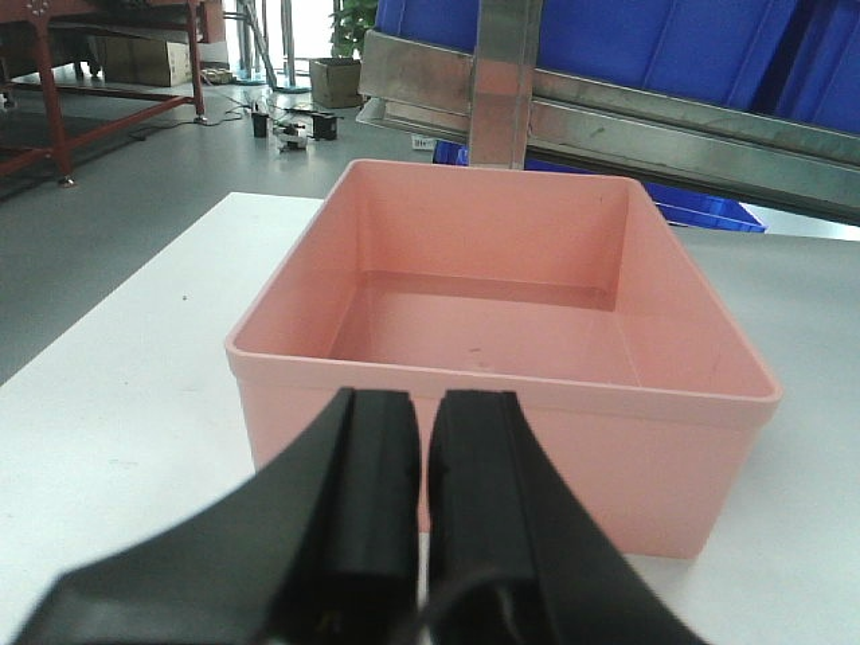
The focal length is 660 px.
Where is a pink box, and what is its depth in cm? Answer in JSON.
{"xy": [547, 288], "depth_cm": 56.0}
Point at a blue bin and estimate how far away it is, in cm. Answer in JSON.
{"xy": [706, 50], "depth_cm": 74.4}
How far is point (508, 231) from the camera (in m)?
0.553
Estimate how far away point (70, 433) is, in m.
0.375
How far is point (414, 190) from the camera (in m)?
0.545
